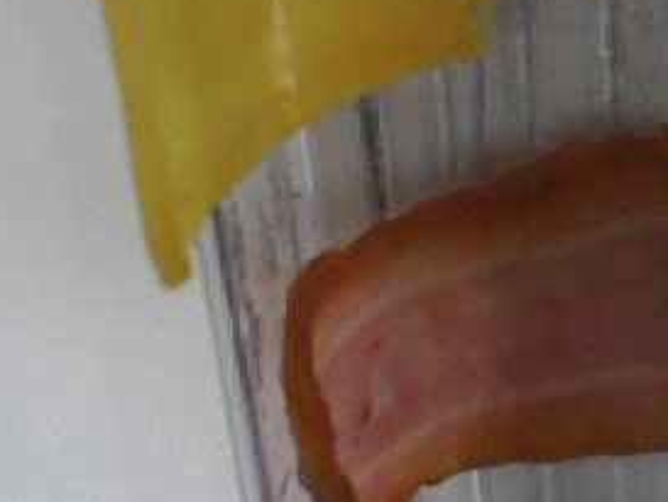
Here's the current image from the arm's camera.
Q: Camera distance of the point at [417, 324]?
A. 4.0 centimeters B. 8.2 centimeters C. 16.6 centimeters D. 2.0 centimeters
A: C
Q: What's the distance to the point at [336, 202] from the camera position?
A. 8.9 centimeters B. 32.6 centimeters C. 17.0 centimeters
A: C
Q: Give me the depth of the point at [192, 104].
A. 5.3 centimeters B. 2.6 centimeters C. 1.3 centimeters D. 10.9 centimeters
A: D
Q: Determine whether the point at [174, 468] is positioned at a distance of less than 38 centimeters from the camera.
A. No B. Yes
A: B
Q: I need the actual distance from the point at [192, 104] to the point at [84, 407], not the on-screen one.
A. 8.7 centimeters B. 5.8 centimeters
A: A
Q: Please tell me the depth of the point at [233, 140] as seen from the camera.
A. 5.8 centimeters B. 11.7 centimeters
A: B
